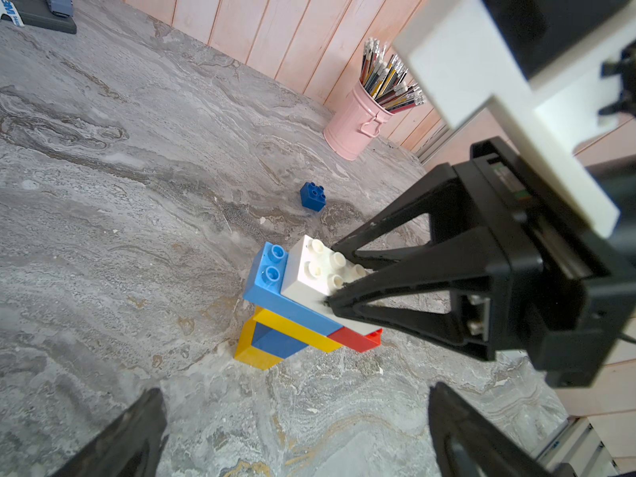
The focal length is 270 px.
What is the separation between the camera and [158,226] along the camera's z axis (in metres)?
0.246

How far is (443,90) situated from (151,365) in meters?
0.231

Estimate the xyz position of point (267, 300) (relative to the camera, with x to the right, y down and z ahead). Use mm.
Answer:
(-29, 32, 146)

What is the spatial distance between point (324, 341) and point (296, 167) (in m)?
0.312

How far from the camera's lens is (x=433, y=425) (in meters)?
0.095

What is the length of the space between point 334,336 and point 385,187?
18.56 inches

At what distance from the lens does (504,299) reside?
0.100 m

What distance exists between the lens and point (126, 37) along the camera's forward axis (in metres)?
0.360

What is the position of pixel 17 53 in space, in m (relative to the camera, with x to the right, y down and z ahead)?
(-0.307, -0.178, 0.252)

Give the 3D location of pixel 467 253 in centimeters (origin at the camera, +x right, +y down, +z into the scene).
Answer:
(5.4, 0.5, 10.2)

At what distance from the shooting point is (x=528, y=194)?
4.43 inches

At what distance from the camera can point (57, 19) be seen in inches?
11.38

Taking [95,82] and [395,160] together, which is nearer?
[95,82]

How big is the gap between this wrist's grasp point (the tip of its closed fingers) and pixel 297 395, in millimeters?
169

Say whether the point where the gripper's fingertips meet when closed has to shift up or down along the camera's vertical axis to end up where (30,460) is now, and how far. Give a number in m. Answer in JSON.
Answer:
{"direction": "down", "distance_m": 0.063}

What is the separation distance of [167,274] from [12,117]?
19.0cm

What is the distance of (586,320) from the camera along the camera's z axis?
87 mm

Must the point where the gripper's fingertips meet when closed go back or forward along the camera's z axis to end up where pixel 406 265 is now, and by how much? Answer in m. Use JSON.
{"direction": "forward", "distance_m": 0.019}

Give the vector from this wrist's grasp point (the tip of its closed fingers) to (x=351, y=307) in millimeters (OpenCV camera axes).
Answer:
(23, -20, 40)

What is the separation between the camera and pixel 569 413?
0.565 meters

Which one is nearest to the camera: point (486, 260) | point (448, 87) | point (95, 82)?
point (448, 87)

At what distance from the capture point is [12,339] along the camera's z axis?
0.152 m

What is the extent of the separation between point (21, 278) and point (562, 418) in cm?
76.6

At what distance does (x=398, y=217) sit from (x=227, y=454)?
0.197 metres

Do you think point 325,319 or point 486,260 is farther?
point 325,319

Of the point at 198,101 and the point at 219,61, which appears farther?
the point at 219,61

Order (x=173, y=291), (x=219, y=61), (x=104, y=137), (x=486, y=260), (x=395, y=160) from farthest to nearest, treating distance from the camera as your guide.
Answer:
(x=395, y=160)
(x=219, y=61)
(x=104, y=137)
(x=173, y=291)
(x=486, y=260)
